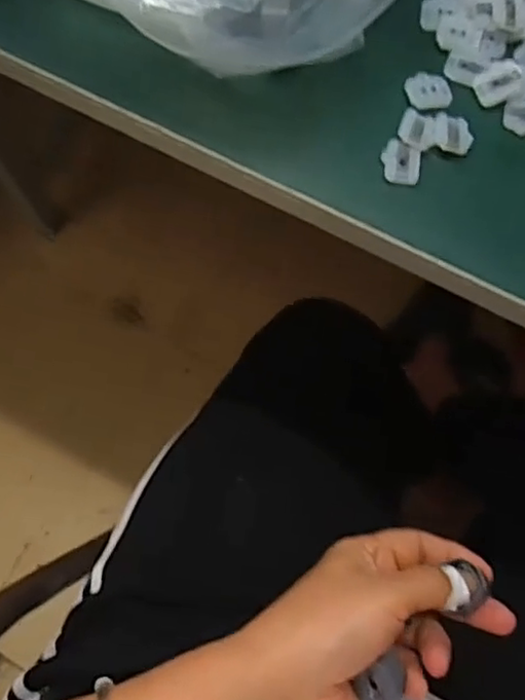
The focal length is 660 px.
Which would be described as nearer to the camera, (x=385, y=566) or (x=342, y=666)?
(x=342, y=666)

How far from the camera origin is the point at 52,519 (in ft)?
3.34

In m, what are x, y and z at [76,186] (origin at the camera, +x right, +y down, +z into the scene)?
(-0.308, -0.271, 1.109)

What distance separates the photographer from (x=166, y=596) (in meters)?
0.52

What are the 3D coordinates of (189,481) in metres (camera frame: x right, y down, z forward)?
(-0.060, 0.109, 0.553)

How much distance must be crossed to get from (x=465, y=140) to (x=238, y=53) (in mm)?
115

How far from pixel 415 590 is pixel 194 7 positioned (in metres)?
0.28

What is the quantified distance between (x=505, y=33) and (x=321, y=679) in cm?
32.2

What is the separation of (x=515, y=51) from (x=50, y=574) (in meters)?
0.44

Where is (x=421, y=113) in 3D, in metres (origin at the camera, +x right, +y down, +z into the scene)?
(0.078, -0.115, 0.320)

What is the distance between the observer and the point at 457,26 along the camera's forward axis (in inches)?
12.93

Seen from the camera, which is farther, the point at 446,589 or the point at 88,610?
the point at 88,610

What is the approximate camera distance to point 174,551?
53.3 centimetres

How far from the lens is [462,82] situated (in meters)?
0.33

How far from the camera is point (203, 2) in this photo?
0.27 meters

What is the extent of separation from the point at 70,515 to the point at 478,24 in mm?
904

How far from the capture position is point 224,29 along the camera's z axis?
1.015 feet

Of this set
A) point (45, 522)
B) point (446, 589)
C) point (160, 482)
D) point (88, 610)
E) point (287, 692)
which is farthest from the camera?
point (45, 522)

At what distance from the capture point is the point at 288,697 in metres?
0.30

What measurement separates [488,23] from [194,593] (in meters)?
0.45

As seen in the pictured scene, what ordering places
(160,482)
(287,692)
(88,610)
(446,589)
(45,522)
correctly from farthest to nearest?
1. (45,522)
2. (160,482)
3. (88,610)
4. (446,589)
5. (287,692)

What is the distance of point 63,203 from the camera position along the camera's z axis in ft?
3.66

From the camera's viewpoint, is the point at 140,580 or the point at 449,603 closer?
the point at 449,603
